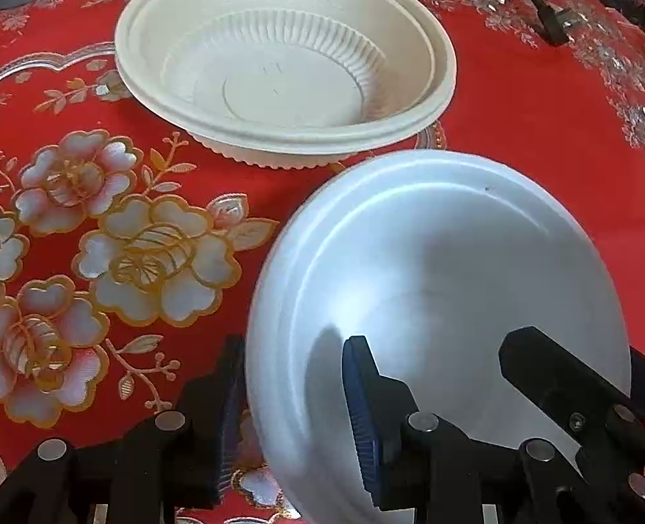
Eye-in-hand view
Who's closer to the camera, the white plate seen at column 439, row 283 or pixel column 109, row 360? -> pixel column 109, row 360
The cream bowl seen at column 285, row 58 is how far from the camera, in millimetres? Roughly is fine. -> ~193 mm
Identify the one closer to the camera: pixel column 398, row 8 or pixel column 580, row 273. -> pixel column 580, row 273
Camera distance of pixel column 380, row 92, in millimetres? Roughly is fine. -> ~185 mm
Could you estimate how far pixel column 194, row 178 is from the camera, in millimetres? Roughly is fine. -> ~156 mm
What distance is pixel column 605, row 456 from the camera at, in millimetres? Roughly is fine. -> ~69 mm
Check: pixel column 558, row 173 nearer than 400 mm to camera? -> yes
